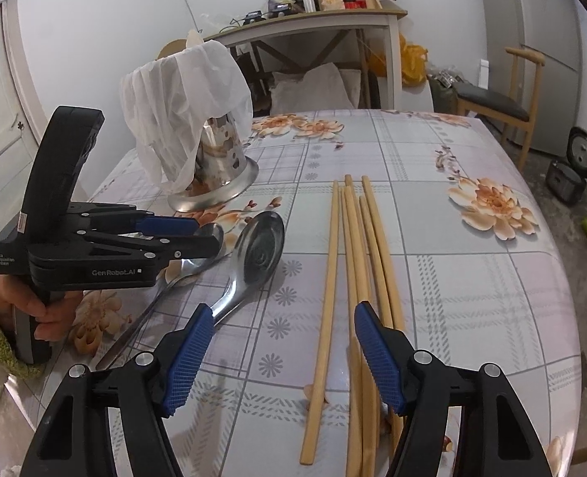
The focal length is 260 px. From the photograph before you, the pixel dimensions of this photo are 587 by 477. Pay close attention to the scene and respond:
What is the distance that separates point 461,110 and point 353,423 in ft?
3.495

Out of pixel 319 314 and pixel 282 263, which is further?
pixel 282 263

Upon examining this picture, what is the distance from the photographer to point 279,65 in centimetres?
170.9

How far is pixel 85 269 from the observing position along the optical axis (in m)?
0.101

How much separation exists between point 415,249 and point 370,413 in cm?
12.4

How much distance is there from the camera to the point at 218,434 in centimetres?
10.6

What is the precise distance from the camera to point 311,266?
18.5 cm

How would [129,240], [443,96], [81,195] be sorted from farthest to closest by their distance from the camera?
1. [443,96]
2. [81,195]
3. [129,240]

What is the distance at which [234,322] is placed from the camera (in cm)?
16.0

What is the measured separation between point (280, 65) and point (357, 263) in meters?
2.084

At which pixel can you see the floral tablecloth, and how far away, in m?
[466, 287], 0.147 m

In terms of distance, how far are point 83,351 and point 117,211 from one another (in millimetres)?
130

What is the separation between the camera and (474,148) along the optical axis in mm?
281

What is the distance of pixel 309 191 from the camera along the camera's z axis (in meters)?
0.253

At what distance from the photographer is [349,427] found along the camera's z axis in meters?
0.101

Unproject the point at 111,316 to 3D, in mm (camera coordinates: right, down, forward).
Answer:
(-162, 68, 176)

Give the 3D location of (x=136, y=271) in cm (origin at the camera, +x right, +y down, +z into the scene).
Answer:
(-8.7, 1.8, 12.1)

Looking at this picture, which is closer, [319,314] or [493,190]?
[319,314]
